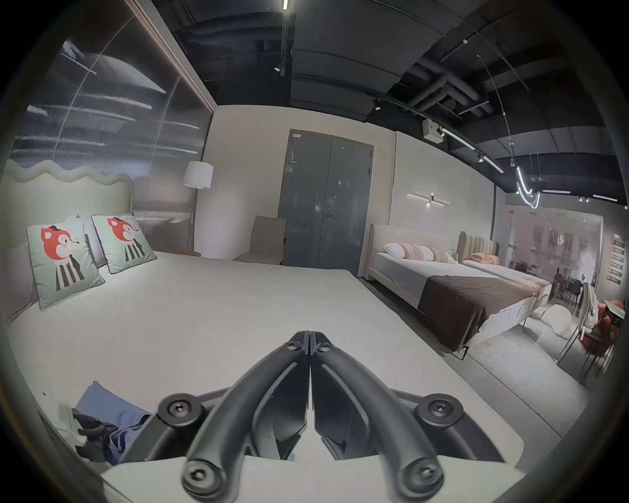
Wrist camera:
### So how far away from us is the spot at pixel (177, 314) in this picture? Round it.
50 cm.

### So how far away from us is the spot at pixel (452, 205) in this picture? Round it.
323 cm.

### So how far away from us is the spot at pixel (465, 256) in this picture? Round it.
332 cm.

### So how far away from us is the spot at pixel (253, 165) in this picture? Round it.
259 cm.

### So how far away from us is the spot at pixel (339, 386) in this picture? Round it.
6 cm.

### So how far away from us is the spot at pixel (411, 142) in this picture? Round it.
286 cm.

